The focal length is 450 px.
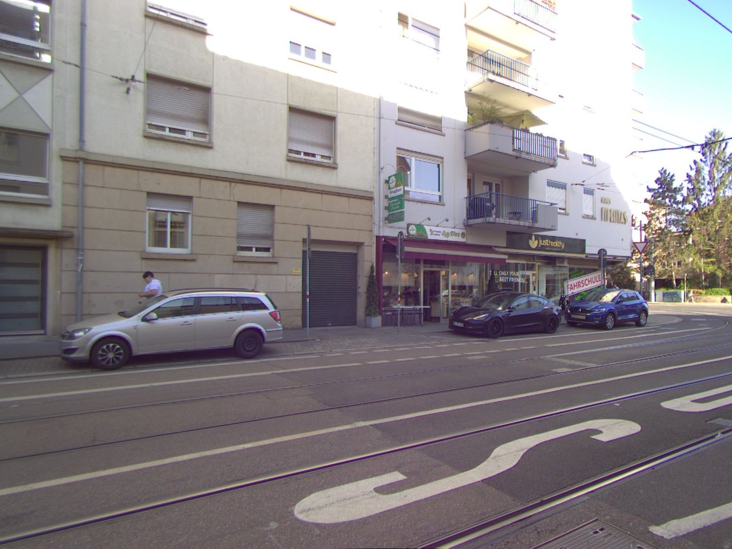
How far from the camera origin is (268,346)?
11.5 m

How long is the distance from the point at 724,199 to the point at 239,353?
62998 mm

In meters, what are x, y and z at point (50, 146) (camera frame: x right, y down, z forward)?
(-7.98, -3.12, 11.95)

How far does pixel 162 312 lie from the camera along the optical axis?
9647 mm

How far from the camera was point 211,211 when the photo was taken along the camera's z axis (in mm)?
13820

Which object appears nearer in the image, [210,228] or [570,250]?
[210,228]

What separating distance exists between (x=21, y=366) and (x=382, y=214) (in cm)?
1138

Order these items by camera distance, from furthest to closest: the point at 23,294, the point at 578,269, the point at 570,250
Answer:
the point at 578,269 > the point at 570,250 > the point at 23,294

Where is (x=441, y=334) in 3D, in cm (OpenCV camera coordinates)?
(237, 180, 1401)

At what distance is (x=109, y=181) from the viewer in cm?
1251

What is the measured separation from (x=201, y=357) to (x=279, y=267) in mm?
5262

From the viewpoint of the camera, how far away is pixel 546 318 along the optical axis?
632 inches

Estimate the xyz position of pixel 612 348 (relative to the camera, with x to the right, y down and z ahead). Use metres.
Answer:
(5.74, 1.65, 10.16)

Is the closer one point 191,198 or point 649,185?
point 191,198

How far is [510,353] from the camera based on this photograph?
9720 millimetres

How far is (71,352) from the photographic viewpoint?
350 inches

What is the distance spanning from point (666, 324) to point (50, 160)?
20798 millimetres

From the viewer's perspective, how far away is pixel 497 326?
47.9 ft

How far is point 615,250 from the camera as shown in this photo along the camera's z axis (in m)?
24.9

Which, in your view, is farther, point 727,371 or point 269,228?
point 269,228

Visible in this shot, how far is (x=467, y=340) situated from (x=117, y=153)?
10767mm

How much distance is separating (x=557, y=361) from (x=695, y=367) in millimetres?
2395

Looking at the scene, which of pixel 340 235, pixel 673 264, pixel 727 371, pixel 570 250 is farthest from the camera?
pixel 673 264
